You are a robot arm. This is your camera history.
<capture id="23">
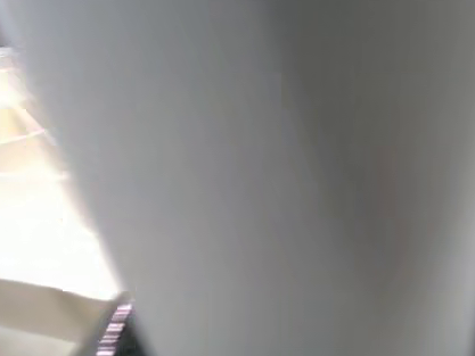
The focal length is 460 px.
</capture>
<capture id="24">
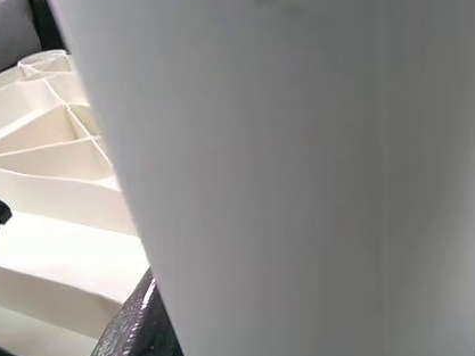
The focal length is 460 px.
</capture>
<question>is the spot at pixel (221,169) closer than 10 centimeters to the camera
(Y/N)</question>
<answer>Y</answer>
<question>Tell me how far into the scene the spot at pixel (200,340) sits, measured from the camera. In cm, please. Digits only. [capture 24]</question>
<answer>5.5</answer>
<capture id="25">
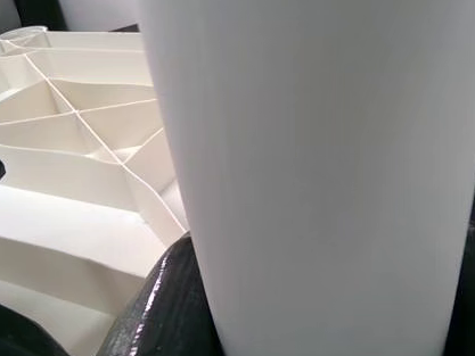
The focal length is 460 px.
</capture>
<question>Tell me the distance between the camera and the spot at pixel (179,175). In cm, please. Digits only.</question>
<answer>5.7</answer>
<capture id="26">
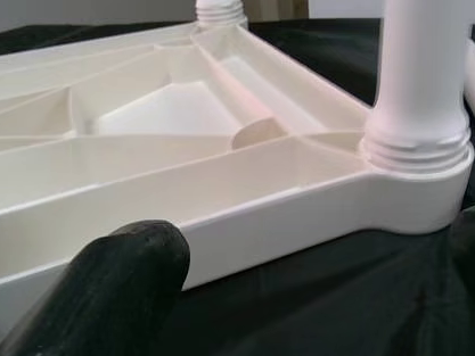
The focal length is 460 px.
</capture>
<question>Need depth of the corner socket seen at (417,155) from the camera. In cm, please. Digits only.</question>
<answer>17.7</answer>
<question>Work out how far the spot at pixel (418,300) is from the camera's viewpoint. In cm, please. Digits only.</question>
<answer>16.5</answer>
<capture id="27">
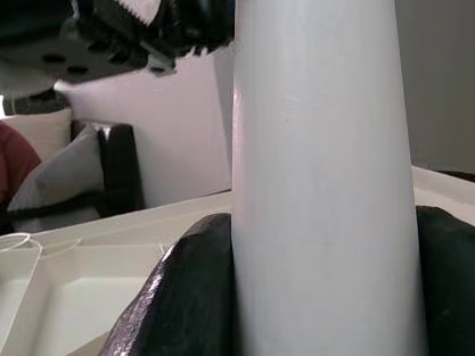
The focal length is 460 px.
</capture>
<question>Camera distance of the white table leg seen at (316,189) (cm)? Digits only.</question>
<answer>7.3</answer>
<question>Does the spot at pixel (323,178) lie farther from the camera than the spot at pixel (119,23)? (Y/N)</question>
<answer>N</answer>
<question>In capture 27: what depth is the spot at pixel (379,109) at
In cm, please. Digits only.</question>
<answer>7.7</answer>
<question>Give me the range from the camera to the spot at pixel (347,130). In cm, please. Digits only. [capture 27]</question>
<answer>7.5</answer>
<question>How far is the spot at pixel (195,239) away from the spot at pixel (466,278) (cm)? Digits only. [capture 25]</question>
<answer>3.7</answer>
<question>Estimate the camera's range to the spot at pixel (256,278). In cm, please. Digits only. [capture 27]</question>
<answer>7.3</answer>
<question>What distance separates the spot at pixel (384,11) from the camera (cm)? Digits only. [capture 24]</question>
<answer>4.2</answer>
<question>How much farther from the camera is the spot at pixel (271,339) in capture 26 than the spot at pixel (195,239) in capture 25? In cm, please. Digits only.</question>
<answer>10.3</answer>
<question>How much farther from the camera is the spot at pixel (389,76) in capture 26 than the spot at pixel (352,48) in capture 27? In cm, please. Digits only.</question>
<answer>10.0</answer>
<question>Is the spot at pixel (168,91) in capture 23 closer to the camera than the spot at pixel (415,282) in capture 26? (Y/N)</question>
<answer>Y</answer>
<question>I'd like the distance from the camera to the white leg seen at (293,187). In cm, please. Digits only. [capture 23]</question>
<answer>4.7</answer>
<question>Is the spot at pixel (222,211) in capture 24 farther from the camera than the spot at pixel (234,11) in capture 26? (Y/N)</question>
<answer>N</answer>
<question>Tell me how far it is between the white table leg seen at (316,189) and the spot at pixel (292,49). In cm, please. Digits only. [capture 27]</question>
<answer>2.4</answer>
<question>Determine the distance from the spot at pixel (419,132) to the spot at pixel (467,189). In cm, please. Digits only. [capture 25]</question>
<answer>1.0</answer>
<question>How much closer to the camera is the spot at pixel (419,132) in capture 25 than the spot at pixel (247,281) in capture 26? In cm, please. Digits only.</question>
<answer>13.8</answer>
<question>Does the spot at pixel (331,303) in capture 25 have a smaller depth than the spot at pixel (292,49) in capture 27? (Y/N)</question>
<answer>Y</answer>
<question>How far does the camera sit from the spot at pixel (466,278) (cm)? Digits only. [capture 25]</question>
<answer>6.0</answer>
